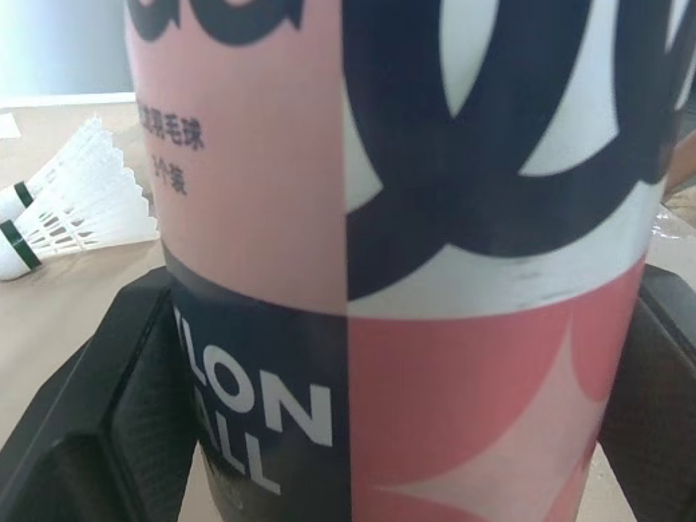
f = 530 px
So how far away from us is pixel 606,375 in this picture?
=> 62 millimetres
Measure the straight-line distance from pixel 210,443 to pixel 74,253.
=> 235 millimetres
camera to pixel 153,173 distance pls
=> 60 millimetres
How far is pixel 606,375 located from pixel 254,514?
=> 46 millimetres
